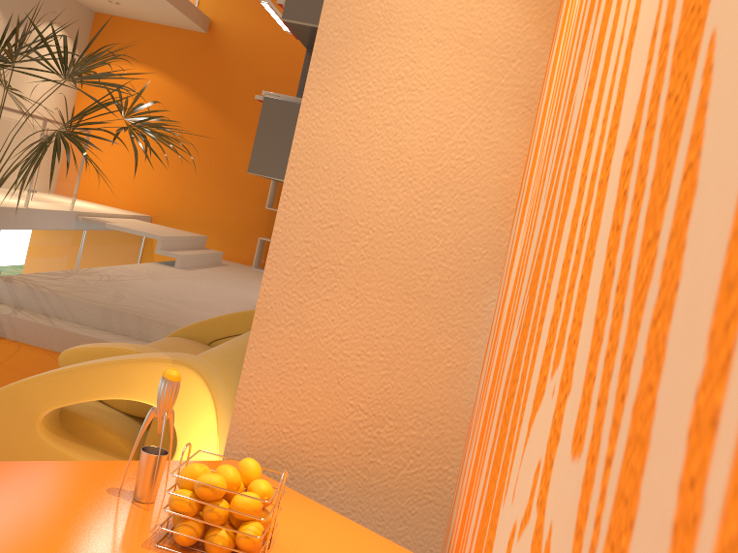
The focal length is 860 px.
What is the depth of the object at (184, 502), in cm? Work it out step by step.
Opposite edges: (168, 503), (199, 503)
Actual size ~ 6.0 cm
Apparent size = 199 - 168 = 31 px
Depth = focal length * actual size / apparent size = 860 * 6.0 / 31 = 166.5 cm
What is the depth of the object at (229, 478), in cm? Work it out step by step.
Opposite edges: (220, 464), (238, 491)
Actual size ~ 6.3 cm
Apparent size = sqrt((238 - 220)**2 + (491 - 464)**2) = 32 px
Depth = focal length * actual size / apparent size = 860 * 6.3 / 32 = 169.3 cm
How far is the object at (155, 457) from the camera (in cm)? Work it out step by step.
Opposite edges: (180, 377), (133, 497)
Actual size ~ 27.3 cm
Apparent size = sqrt((180 - 133)**2 + (497 - 377)**2) = 129 px
Depth = focal length * actual size / apparent size = 860 * 27.3 / 129 = 182.0 cm
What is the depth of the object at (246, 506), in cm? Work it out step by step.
Opposite edges: (230, 506), (262, 506)
Actual size ~ 6.3 cm
Apparent size = 262 - 230 = 32 px
Depth = focal length * actual size / apparent size = 860 * 6.3 / 32 = 169.3 cm
